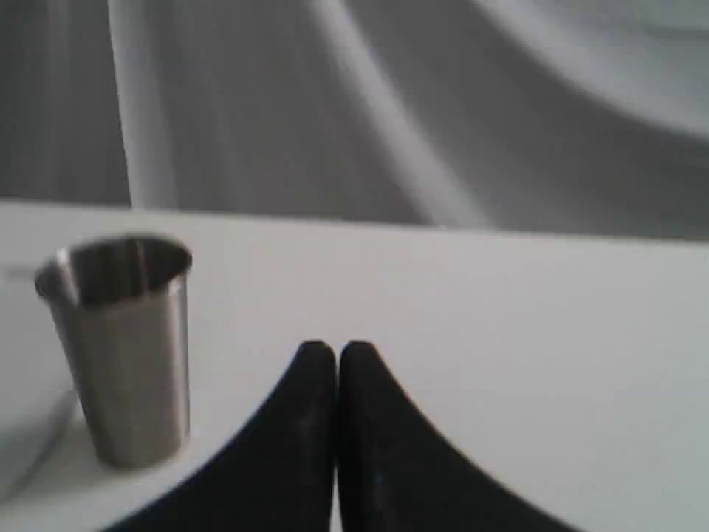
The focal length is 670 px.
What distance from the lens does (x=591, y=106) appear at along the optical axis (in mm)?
1404

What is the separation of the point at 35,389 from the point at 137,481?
0.131 m

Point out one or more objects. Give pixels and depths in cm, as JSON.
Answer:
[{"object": "steel cup", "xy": [123, 347], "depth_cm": 39.3}]

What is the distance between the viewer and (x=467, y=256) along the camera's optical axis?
694mm

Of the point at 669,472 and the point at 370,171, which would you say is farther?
the point at 370,171

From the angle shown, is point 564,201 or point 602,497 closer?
point 602,497

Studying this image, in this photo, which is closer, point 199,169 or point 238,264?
point 238,264

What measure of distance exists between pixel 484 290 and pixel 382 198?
898mm

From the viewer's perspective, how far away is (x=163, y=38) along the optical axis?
4.653 feet

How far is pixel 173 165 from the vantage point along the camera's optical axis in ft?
5.150

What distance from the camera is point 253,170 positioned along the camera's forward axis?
60.53 inches

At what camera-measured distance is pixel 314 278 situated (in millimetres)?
649

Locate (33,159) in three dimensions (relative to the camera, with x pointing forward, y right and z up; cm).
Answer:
(160.1, -77.5, 25.8)

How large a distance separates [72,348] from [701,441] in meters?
0.412

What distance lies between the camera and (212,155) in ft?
5.036

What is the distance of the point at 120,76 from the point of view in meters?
1.425

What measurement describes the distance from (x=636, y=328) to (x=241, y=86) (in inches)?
42.67

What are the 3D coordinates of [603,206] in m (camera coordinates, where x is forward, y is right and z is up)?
(1.499, 0.548, 0.132)
